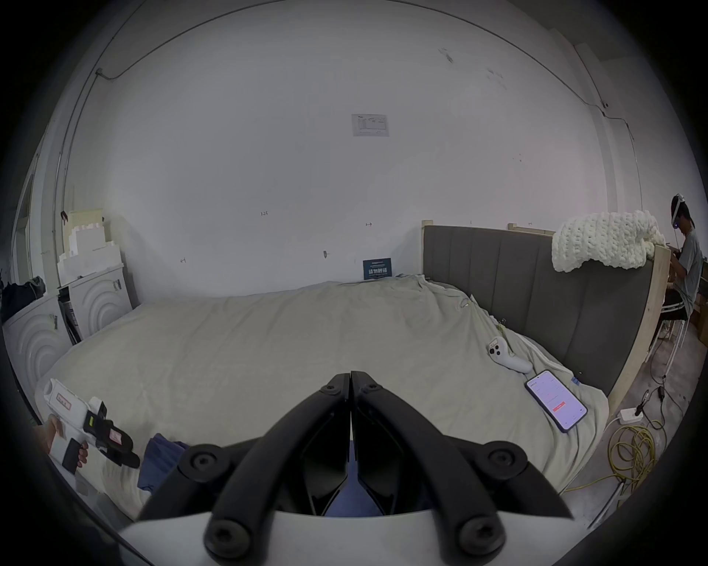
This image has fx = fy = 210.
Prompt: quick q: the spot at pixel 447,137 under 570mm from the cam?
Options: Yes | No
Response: No

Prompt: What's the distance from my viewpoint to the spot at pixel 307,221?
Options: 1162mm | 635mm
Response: 1162mm

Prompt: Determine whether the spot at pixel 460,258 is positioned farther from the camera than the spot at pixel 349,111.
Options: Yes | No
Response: No

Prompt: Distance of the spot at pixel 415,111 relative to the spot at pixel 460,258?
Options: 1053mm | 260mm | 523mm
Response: 1053mm

